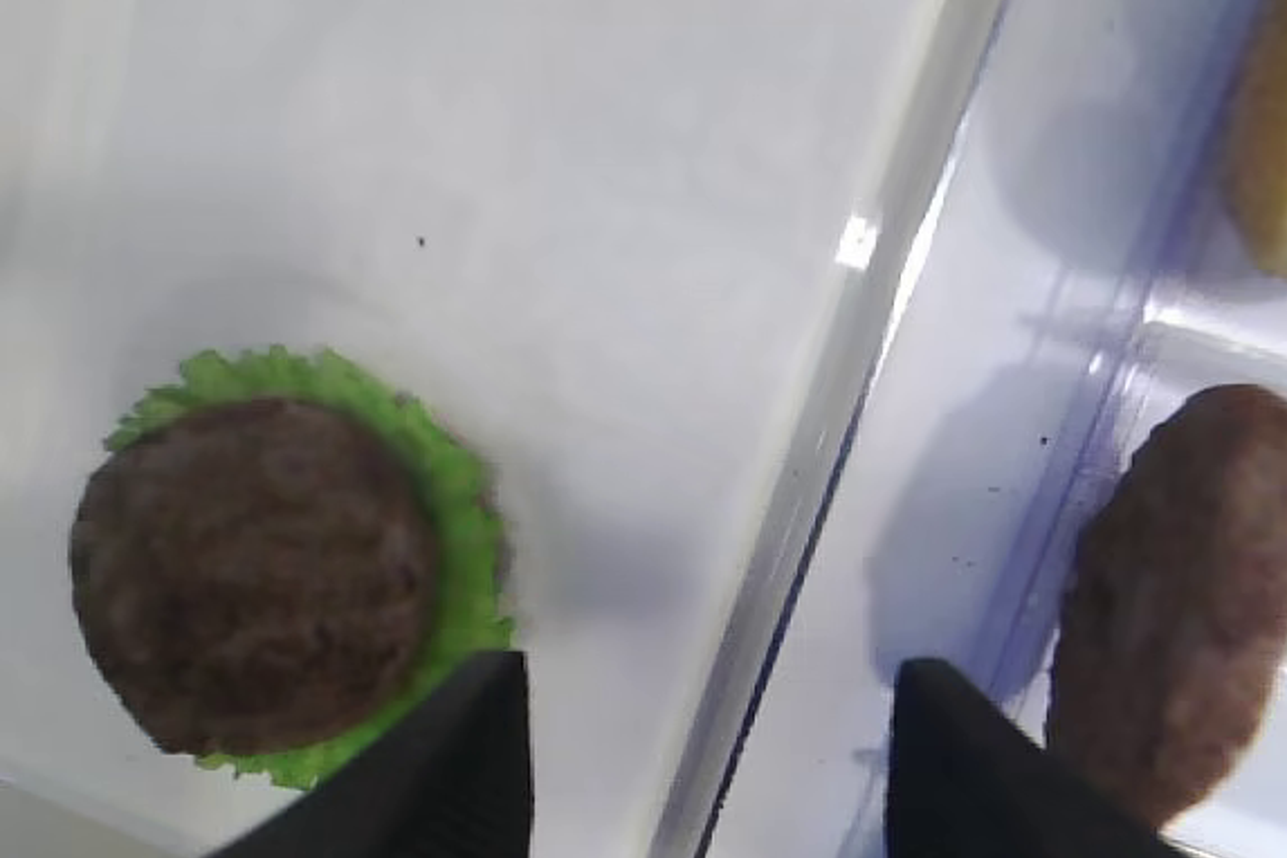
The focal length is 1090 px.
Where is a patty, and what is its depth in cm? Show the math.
Location: (257, 553)
Opposite edges: (91, 651), (418, 502)
Size in pixels = √((418 − 91)² + (651 − 502)²) = 359 px
Physical size ≈ 8.6 cm
Distance from the camera = focal length × physical size ÷ size in pixels = 1090 × 8.6 ÷ 359 = 26.1 cm
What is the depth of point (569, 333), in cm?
28.9
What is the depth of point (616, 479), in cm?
29.2
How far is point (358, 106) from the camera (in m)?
0.290
